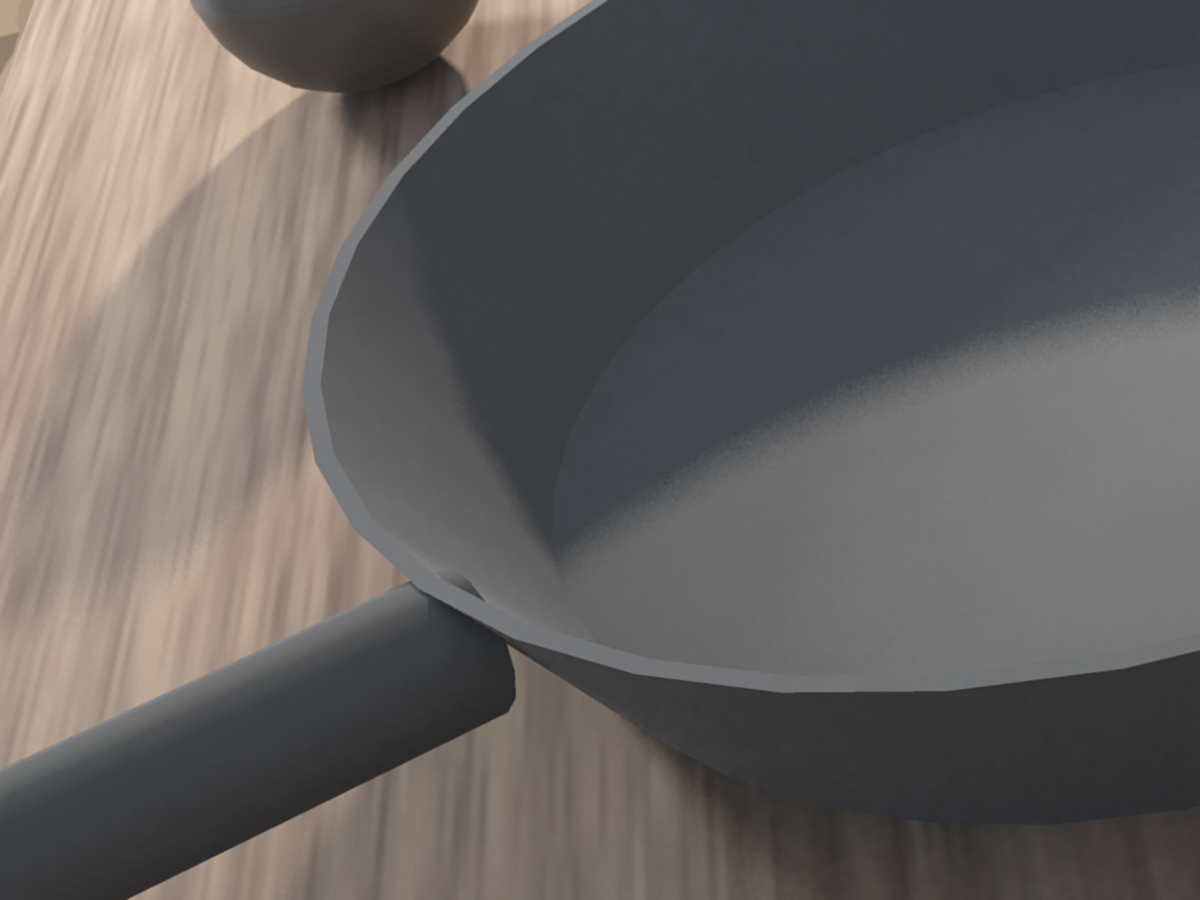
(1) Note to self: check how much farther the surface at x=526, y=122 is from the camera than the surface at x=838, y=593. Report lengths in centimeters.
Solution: With the surface at x=838, y=593 set to zero depth, the surface at x=526, y=122 sits at 8 cm.
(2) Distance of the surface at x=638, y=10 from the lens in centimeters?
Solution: The surface at x=638, y=10 lies at roughly 53 cm from the camera.
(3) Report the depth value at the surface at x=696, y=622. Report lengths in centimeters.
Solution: The picture puts the surface at x=696, y=622 at a depth of 45 cm.
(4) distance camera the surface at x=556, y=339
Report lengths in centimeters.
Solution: In this image, the depth of the surface at x=556, y=339 is roughly 51 cm.
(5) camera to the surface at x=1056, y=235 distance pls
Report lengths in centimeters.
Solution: Measured from the camera, the surface at x=1056, y=235 is 50 cm away.
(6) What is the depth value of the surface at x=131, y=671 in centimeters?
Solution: The surface at x=131, y=671 sits 49 cm from the camera.
